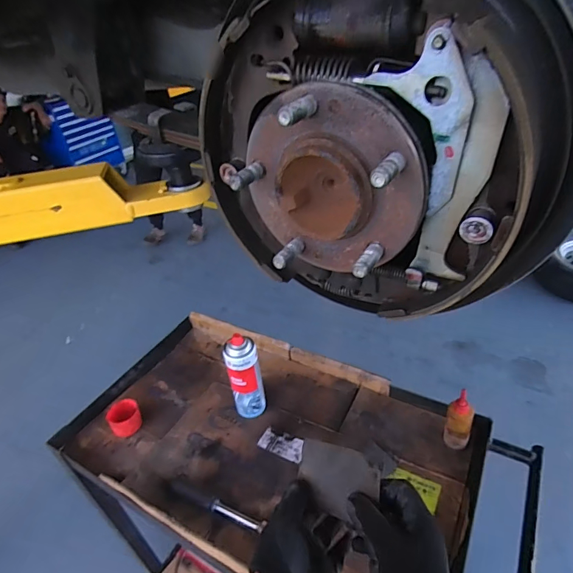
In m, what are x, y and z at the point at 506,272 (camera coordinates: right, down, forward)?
(0.170, -0.011, 0.308)

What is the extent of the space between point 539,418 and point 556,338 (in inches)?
23.23

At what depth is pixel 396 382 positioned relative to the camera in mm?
1853

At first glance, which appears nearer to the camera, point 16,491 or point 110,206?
point 110,206

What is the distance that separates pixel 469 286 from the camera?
0.286 m

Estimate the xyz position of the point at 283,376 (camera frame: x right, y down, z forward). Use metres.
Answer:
(-0.008, 0.214, 0.951)

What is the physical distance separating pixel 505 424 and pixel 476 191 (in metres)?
1.593

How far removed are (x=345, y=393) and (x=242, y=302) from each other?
1.653 metres

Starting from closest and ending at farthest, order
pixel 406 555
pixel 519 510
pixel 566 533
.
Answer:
pixel 406 555
pixel 519 510
pixel 566 533

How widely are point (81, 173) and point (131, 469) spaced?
0.568m

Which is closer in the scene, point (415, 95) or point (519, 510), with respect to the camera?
point (415, 95)

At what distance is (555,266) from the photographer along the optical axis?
2194mm

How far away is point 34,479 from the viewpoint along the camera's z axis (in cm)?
167.1

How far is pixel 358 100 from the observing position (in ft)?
0.793

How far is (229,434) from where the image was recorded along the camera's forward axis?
840 millimetres

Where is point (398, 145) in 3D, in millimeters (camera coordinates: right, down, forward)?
(68, -86, 243)

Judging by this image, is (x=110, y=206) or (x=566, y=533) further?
(x=566, y=533)

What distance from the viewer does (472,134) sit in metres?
0.245

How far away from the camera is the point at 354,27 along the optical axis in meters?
0.242

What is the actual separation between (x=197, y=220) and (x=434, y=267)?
2.561 metres

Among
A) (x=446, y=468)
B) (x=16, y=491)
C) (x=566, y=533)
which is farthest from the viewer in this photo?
(x=16, y=491)

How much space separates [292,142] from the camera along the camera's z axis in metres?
0.279

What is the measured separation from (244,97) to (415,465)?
27.62 inches
